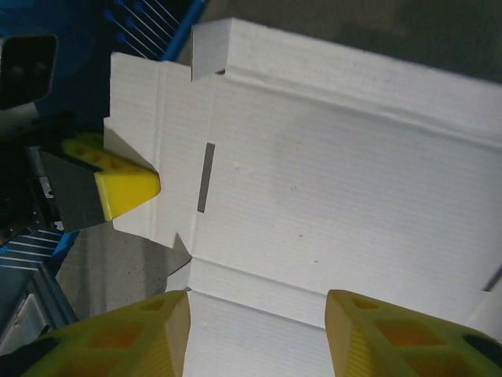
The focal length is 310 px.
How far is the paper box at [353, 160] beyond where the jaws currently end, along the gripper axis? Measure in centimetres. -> Estimated 9.6 centimetres.
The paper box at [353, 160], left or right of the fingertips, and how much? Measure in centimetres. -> 5.6 centimetres to the right or so.
